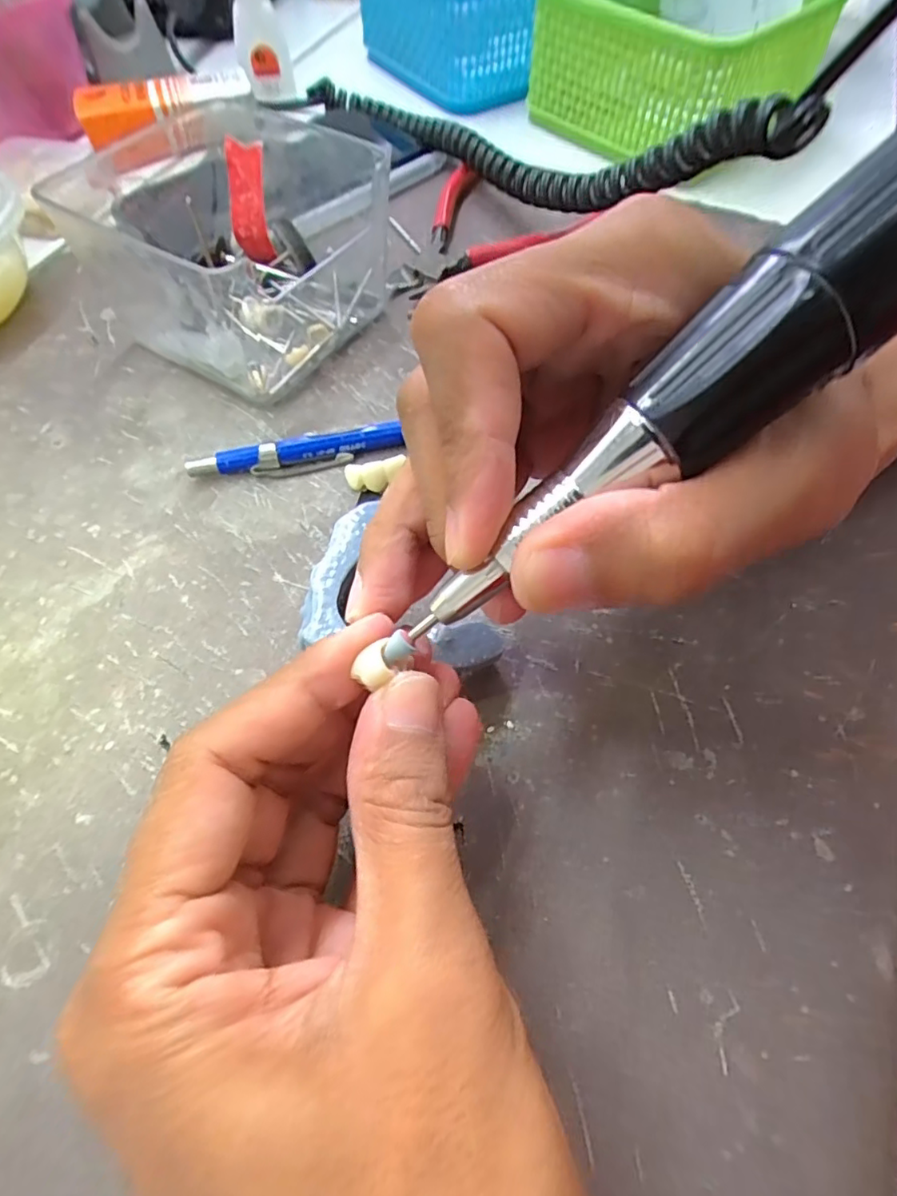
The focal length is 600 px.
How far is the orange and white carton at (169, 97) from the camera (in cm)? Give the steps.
Endpoints: (81, 128), (239, 69)
Real size ≈ 9.7 cm
Size in pixels = √((239 − 81)² + (128 − 69)²) = 169 px
Distance = focal length × real size / size in pixels = 600 × 9.7 / 169 = 34.4 cm
